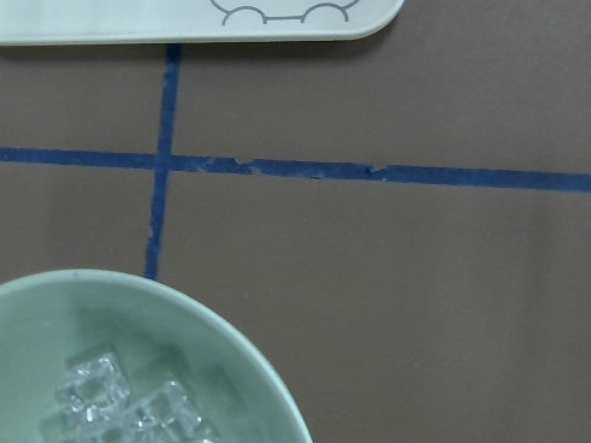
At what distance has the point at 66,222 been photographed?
35.9 centimetres

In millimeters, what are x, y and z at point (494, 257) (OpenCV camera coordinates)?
(109, 19, 310)

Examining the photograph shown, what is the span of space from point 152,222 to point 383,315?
0.15m

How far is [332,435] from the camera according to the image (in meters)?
0.32

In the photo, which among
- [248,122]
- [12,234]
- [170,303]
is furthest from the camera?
[12,234]

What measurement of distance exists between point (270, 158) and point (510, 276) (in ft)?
0.50

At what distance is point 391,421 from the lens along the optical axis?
312mm

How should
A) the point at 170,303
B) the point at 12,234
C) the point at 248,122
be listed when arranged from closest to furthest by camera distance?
the point at 170,303, the point at 248,122, the point at 12,234

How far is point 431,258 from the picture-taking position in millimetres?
316

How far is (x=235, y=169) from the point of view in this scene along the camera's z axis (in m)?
0.34

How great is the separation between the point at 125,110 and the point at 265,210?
0.379ft

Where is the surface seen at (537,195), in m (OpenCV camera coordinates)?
(0.132, -0.014, 0.309)

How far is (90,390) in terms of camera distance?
186mm

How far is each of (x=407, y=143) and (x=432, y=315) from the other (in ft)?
0.32

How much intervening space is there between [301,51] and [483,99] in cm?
11.0

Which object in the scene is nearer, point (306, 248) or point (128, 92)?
point (306, 248)

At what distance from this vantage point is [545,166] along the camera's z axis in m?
0.31

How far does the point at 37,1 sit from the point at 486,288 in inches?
13.55

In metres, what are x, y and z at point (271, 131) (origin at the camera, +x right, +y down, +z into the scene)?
(-0.015, -0.055, 0.339)

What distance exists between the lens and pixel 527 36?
31.7 centimetres

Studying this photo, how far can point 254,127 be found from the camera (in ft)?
1.12

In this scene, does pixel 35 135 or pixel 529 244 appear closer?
pixel 529 244

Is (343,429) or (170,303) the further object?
(343,429)
